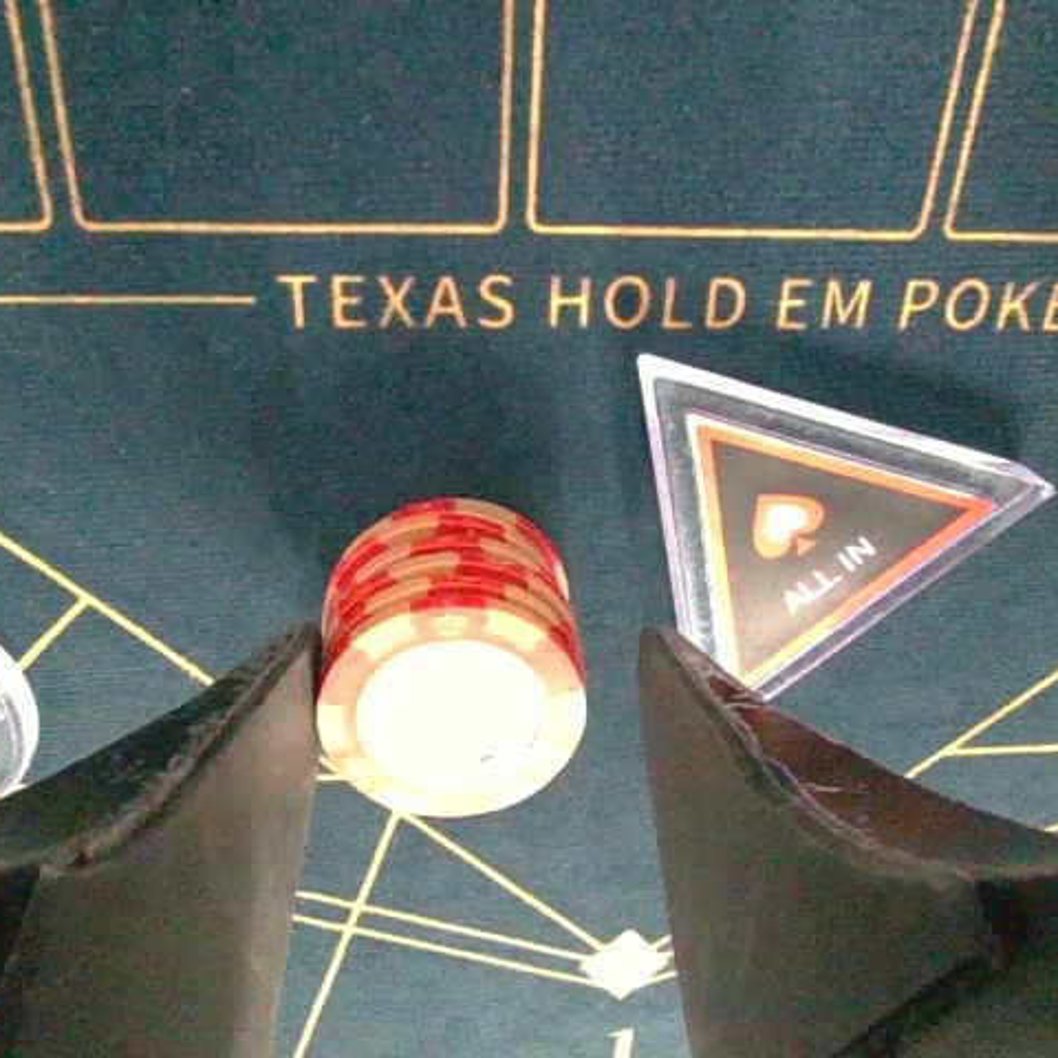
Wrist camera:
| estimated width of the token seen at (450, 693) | 0.039 m. |
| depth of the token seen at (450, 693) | 0.136 m. |
